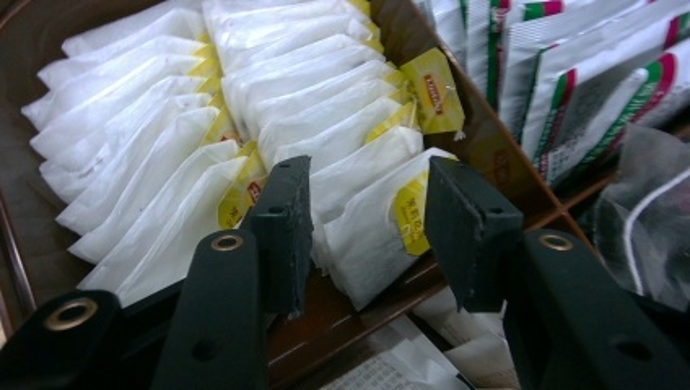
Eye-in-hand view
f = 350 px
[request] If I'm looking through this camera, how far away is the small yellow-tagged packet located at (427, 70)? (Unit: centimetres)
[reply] about 12.3cm
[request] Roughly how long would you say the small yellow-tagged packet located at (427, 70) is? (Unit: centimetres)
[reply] about 2.8cm
